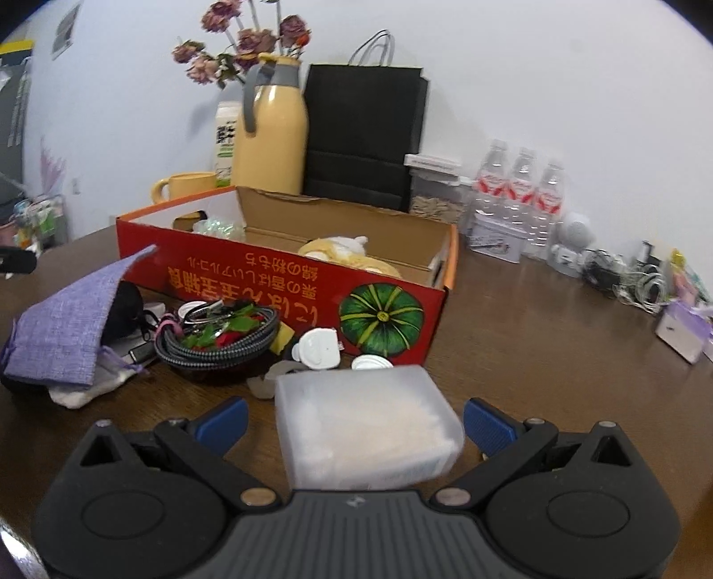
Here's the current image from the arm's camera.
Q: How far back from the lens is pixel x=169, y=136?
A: 842 mm
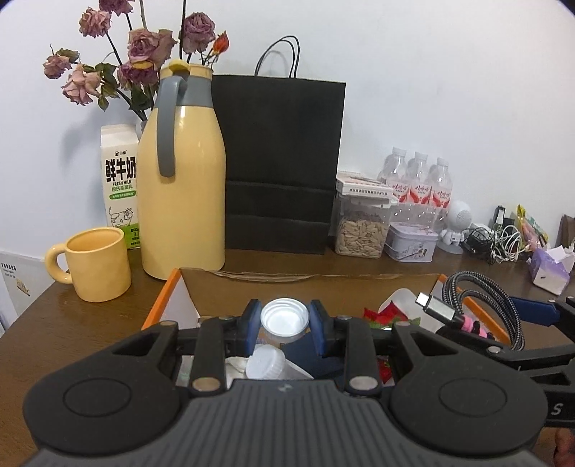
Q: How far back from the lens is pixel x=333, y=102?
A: 425 mm
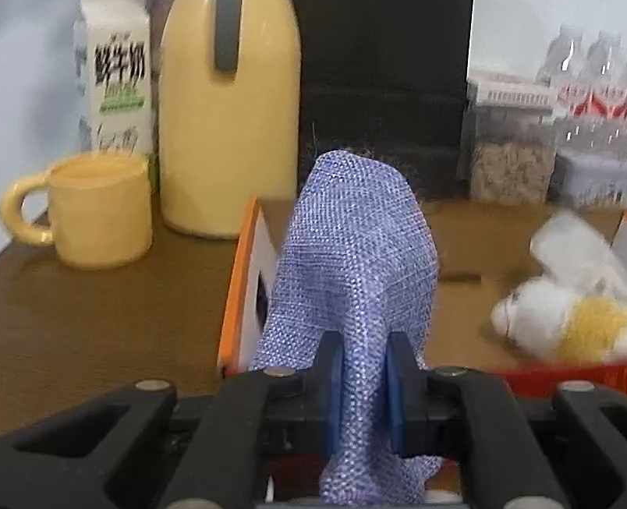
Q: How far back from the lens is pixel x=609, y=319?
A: 317 mm
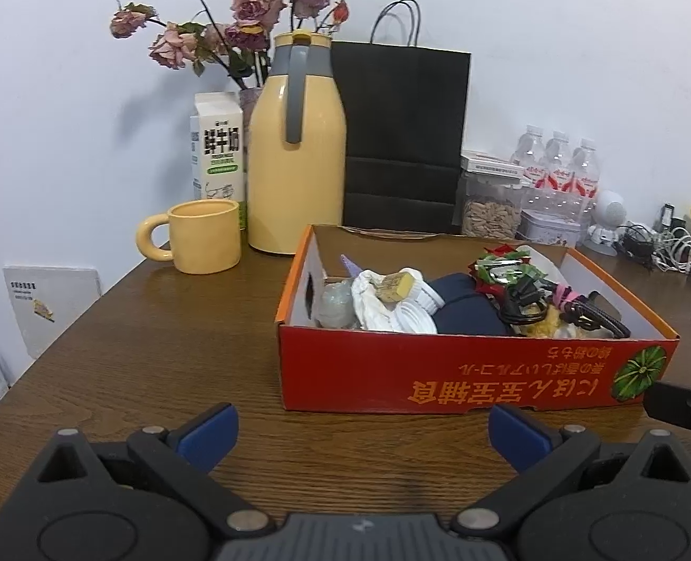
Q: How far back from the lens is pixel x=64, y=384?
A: 271 mm
